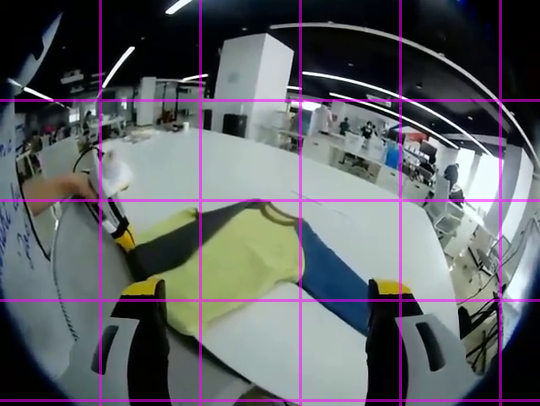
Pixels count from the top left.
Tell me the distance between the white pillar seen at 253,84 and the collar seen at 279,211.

2.82 m

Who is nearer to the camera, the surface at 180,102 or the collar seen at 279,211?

the collar seen at 279,211

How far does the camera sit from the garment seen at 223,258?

0.35 m

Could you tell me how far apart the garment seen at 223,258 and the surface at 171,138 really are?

1.32 m

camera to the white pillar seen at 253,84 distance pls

2.51 m

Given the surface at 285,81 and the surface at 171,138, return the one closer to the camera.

the surface at 171,138

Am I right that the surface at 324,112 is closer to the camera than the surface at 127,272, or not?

nope

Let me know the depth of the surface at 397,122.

4.68 m

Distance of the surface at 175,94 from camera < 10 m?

yep

